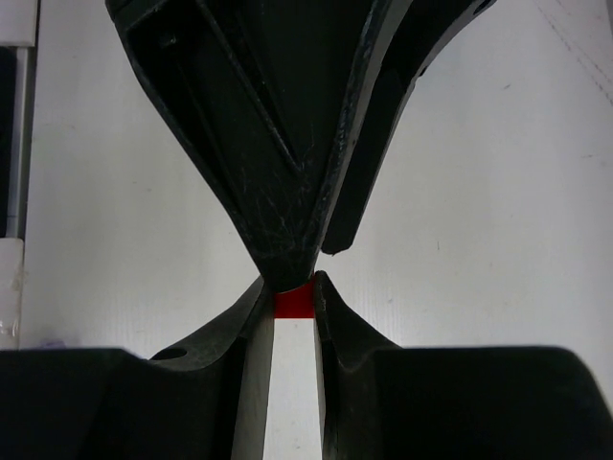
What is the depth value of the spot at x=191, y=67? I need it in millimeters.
101

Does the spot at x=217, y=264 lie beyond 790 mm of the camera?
no

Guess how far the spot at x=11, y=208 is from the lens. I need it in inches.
14.5

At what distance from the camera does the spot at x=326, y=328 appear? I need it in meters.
0.089

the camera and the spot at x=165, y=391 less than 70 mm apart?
yes

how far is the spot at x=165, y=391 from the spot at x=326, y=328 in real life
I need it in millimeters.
52

